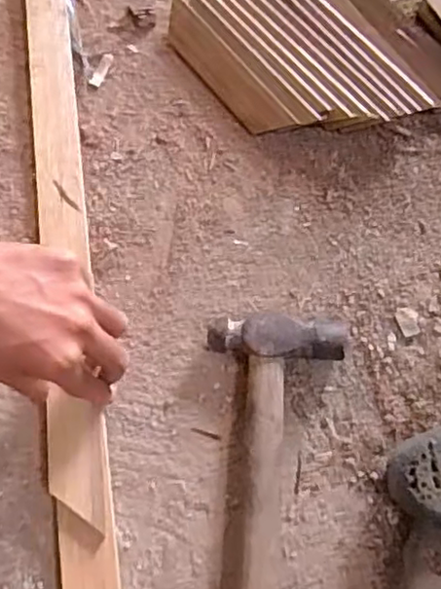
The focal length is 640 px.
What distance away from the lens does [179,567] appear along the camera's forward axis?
1.458 ft

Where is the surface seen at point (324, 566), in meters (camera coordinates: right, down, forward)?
(0.070, 0.181, 0.443)

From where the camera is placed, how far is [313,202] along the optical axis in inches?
20.47

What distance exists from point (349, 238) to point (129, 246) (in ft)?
0.58

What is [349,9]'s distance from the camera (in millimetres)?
550

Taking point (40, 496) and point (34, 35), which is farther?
point (34, 35)

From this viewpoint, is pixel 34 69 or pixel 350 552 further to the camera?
pixel 34 69

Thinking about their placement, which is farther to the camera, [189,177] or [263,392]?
[189,177]

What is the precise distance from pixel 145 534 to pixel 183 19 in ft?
1.39

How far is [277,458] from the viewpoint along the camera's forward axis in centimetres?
44.3

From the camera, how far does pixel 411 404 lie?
465 mm

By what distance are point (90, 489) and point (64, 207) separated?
21.2 cm

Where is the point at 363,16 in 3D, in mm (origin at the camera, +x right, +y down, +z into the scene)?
(129, -251, 552)

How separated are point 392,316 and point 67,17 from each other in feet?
1.27

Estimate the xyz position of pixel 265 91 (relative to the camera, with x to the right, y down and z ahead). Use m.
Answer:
(0.038, -0.171, 0.526)

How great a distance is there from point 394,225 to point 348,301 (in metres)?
0.08

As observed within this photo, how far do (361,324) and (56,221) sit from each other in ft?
0.82

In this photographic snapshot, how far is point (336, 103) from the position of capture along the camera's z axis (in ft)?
1.69

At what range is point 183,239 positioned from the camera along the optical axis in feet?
1.68

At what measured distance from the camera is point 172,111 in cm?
55.2

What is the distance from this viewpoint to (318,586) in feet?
1.44
